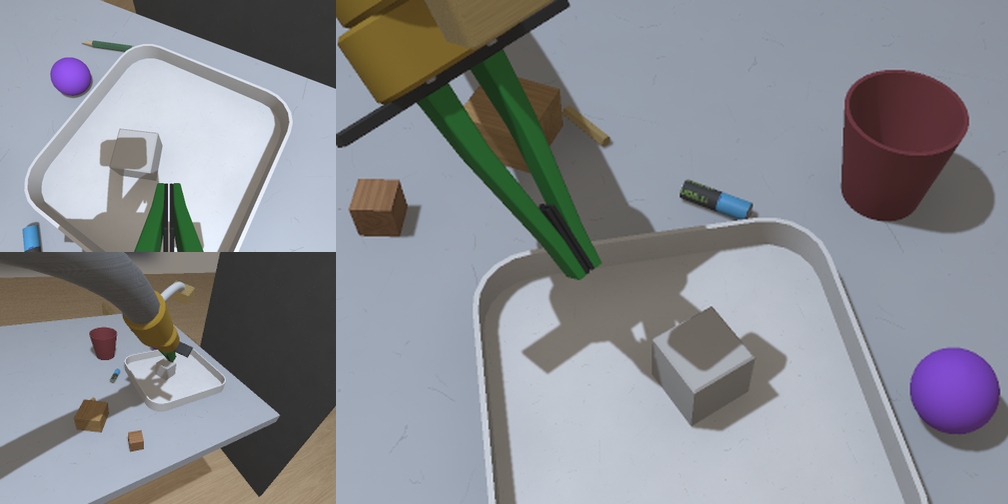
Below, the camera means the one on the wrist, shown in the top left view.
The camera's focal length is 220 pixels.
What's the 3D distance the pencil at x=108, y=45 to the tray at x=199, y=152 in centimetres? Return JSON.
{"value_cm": 21.0}

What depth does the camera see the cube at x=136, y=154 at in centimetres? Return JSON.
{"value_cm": 22.0}

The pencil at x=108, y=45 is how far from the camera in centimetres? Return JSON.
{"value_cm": 33.3}

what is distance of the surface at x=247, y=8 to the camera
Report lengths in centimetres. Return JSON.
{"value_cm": 61.6}

